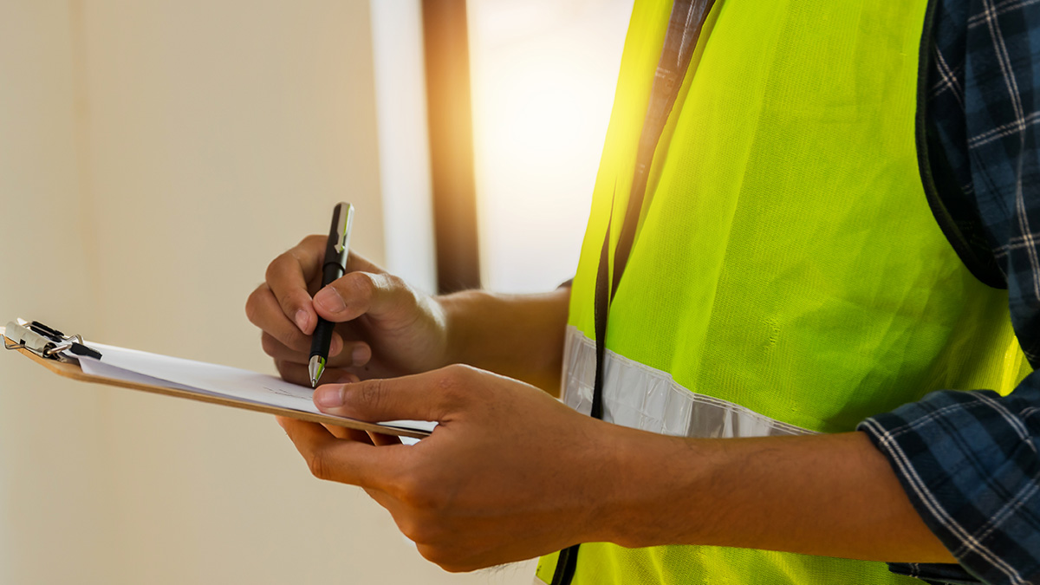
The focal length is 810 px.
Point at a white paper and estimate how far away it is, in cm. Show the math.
Position in the image: (210, 380)
Edge pixels: (82, 358), (435, 424)
Size in the image = sqrt((435 - 82)^2 + (424 - 358)^2) = 359 px
True size: about 26.0 cm
Distance from the camera = focal length * true size / size in the image = 810 * 26.0 / 359 = 58.7 cm
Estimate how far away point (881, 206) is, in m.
0.567
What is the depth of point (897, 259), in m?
0.567
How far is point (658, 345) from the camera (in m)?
0.699
